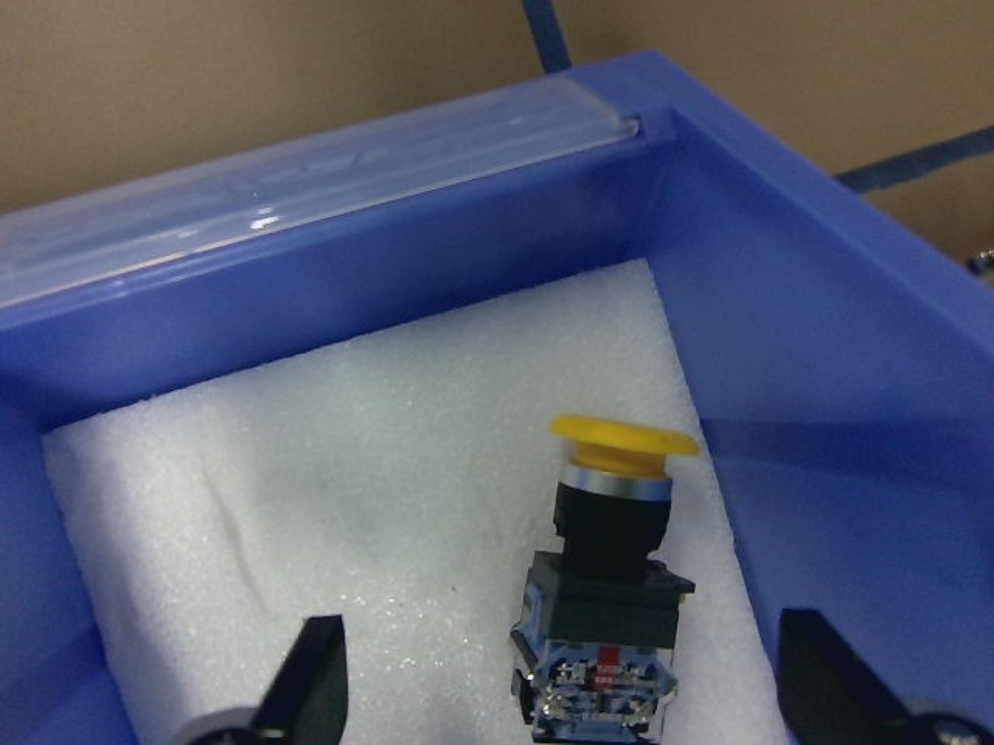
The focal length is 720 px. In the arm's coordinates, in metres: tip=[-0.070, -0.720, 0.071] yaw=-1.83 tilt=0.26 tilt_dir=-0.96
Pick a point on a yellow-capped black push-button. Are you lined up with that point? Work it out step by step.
Yellow-capped black push-button: at (609, 596)
Spot straight below the gripper: (546, 621)
Error right in the image ≈ 0.015 m
Error up in the image ≈ 0.005 m
Image right, in the arm's axes = (cos(yaw), sin(yaw)) = (cos(-1.83), sin(-1.83)) = (-0.256, -0.967)
Image up, in the arm's axes = (-sin(yaw), cos(yaw)) = (0.967, -0.256)
Move = error right × image right + error up × image up = 0.015 × (-0.256, -0.967) + 0.005 × (0.967, -0.256) = (0.001, -0.016) m
Target = tip + move = (-0.070, -0.720) + (0.001, -0.016) = (-0.069, -0.736) m
Length of the move = √(0.001² + (-0.016)²) = 0.016 m
Lined up (within 0.02 m)? 0.016 < 0.02, so yes
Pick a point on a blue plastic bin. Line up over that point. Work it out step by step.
Blue plastic bin: at (777, 233)
Spot straight below the gripper: (546, 621)
Error right in the image ≈ 0.043 m
Error up in the image ≈ 0.084 m
Image right, in the arm's axes = (cos(yaw), sin(yaw)) = (cos(-1.83), sin(-1.83)) = (-0.256, -0.967)
Image up, in the arm's axes = (-sin(yaw), cos(yaw)) = (0.967, -0.256)
Move = error right × image right + error up × image up = 0.043 × (-0.256, -0.967) + 0.084 × (0.967, -0.256) = (0.070, -0.063) m
Target = tip + move = (-0.070, -0.720) + (0.070, -0.063) = (0.000, -0.783) m
Length of the move = √(0.070² + (-0.063)²) = 0.094 m
Lined up before the move (within 0.02 m)? 0.094 ≥ 0.02, so no
